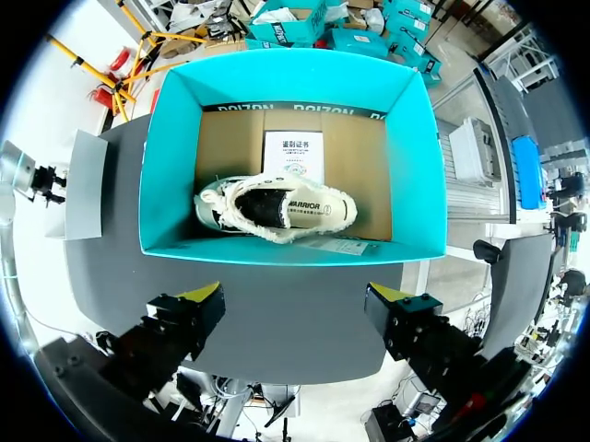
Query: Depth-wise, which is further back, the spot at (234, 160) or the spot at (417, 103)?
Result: The spot at (234, 160)
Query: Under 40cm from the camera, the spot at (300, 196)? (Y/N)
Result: Y
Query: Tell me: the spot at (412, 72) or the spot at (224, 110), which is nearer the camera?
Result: The spot at (412, 72)
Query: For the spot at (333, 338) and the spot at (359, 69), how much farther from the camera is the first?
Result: 13.0cm
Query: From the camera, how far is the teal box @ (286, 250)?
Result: 23.3cm
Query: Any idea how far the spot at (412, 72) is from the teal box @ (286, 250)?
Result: 34.5cm
